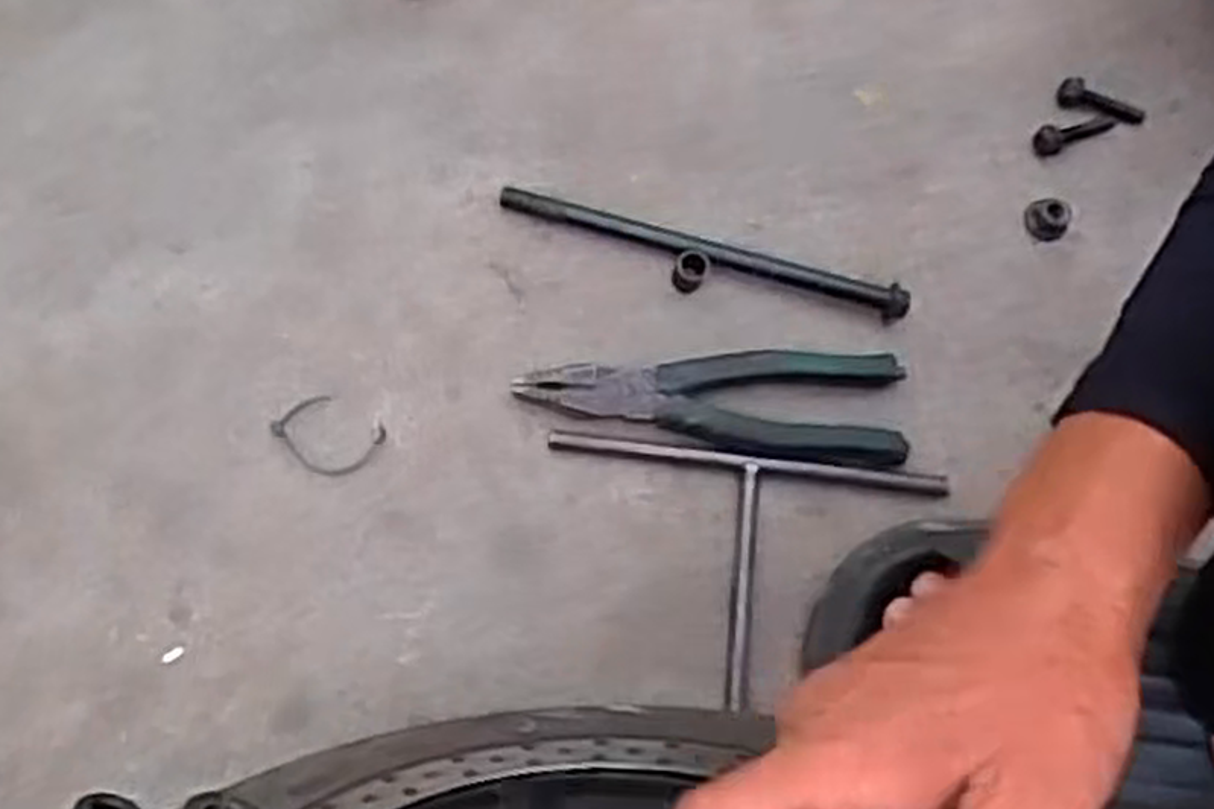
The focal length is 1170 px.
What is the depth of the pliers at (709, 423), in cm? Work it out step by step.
Opposite edges: (529, 373), (884, 388)
Physical span parallel to the image plane ≈ 17.5 cm
Apparent span = √((884 - 529)² + (388 - 373)²) = 355 px
Distance from the camera = focal length × physical span / apparent span = 1170 × 17.5 / 355 = 57.7 cm
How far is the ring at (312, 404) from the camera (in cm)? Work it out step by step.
Opposite edges: (276, 417), (370, 463)
Physical span parallel to the image plane ≈ 5.1 cm
Apparent span = √((370 - 276)² + (463 - 417)²) = 105 px
Distance from the camera = focal length × physical span / apparent span = 1170 × 5.1 / 105 = 56.8 cm
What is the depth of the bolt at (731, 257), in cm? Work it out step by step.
Opposite edges: (501, 208), (909, 311)
Physical span parallel to the image plane ≈ 21.6 cm
Apparent span = √((909 - 501)² + (311 - 208)²) = 421 px
Distance from the camera = focal length × physical span / apparent span = 1170 × 21.6 / 421 = 60.0 cm
